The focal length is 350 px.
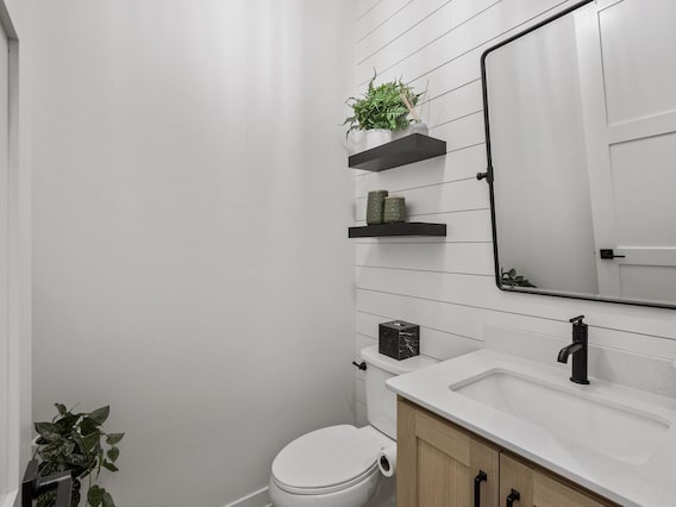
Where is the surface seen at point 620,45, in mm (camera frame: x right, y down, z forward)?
(799, -587, 964)

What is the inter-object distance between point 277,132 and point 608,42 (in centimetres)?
129

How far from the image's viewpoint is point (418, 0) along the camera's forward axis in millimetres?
1586

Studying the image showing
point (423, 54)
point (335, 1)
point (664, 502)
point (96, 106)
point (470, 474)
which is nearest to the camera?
point (664, 502)

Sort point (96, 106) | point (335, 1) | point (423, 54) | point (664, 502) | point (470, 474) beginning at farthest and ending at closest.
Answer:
point (335, 1) → point (423, 54) → point (96, 106) → point (470, 474) → point (664, 502)

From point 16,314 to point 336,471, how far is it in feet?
3.76

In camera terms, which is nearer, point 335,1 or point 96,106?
point 96,106

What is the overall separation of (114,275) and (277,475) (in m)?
0.97

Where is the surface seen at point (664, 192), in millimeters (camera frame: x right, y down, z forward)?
(861, -161, 898)

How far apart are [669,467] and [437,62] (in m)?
1.52

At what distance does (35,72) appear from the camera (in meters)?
1.18

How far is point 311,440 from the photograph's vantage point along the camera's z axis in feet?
4.93

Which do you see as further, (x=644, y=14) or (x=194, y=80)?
(x=194, y=80)

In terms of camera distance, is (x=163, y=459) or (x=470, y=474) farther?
(x=163, y=459)

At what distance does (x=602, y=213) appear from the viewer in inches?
40.2

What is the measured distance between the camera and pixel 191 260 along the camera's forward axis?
148 cm

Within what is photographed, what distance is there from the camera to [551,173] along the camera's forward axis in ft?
3.75

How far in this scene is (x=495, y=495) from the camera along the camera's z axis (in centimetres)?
78

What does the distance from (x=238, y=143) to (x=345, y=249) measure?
78cm

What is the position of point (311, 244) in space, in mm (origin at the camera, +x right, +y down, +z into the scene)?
(-140, -47, 1822)

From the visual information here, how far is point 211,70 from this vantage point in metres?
1.53

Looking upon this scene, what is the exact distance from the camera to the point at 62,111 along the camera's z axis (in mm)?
1235

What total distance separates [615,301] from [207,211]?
151 centimetres
